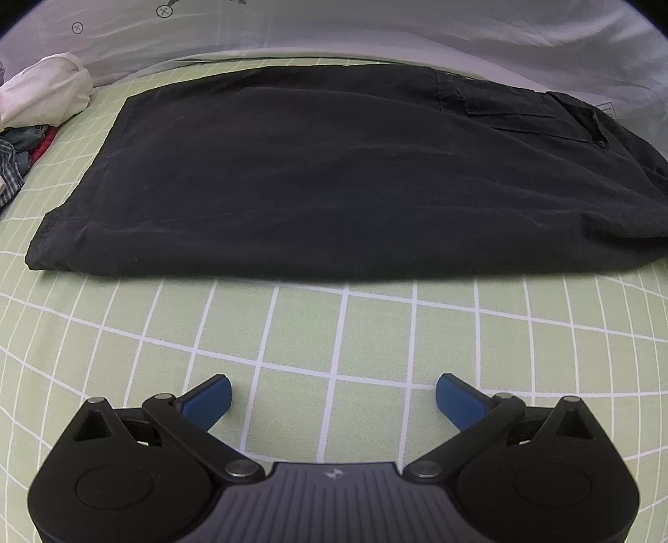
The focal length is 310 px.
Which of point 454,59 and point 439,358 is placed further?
point 454,59

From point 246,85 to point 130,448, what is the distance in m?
0.336

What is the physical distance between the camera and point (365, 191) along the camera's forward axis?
0.198 m

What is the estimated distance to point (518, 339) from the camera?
0.155 metres

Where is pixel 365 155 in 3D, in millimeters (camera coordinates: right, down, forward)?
(24, -104, 215)

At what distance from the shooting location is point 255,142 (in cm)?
22.1

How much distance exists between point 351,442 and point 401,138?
22.2cm

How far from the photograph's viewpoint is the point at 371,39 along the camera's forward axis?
11.94 inches

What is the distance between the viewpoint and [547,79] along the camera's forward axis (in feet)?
0.915

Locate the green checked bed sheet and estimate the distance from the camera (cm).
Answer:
(334,334), 15.7 cm

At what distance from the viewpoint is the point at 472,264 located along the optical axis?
0.173 meters

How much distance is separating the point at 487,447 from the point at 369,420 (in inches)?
3.13

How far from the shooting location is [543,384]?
0.467 ft

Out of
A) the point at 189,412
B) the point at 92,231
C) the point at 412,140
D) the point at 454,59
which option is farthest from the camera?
the point at 454,59

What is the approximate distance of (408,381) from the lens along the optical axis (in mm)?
146

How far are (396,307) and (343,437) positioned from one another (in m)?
0.074

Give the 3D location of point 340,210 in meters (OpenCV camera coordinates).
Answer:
(0.005, -0.052, 0.189)

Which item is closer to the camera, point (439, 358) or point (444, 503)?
point (444, 503)
